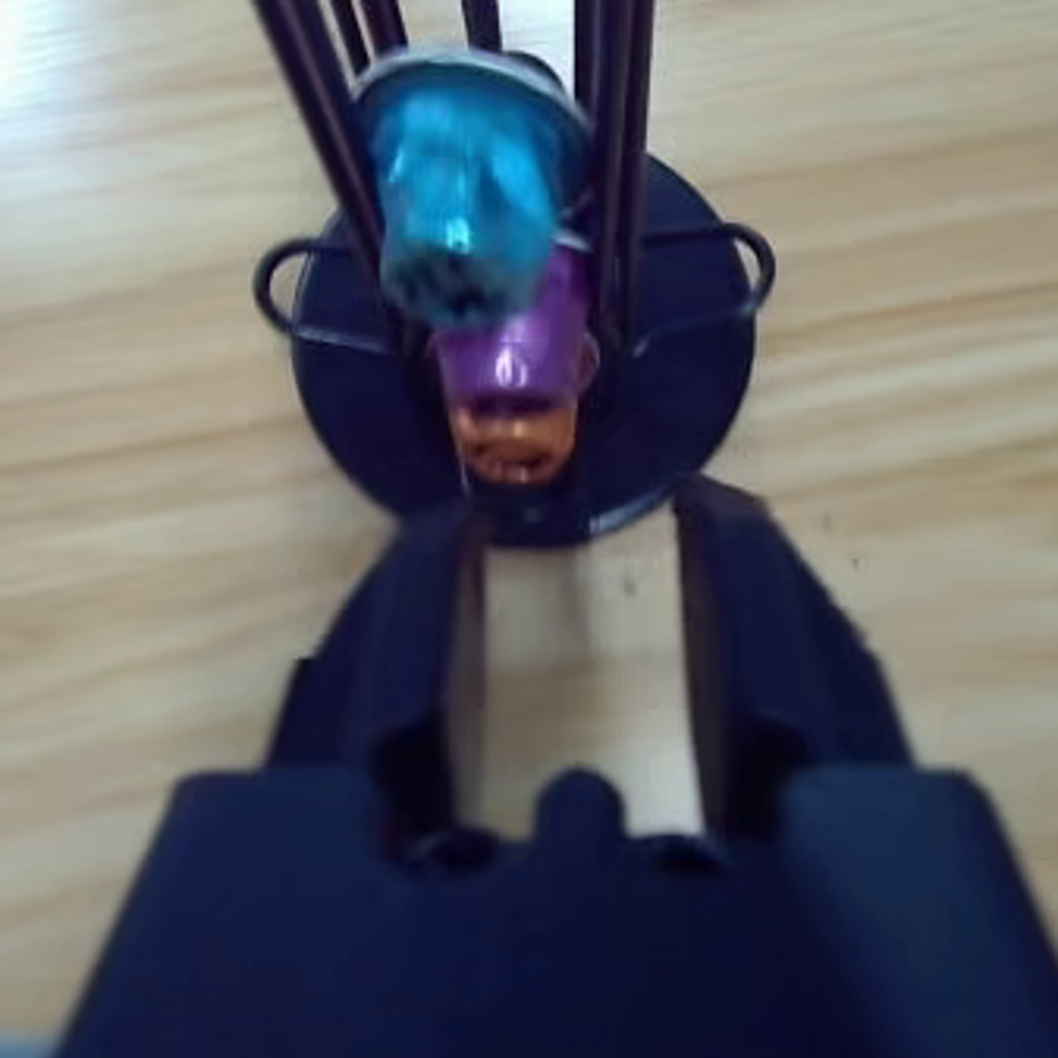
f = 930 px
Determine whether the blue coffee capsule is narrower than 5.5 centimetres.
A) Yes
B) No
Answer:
A) Yes
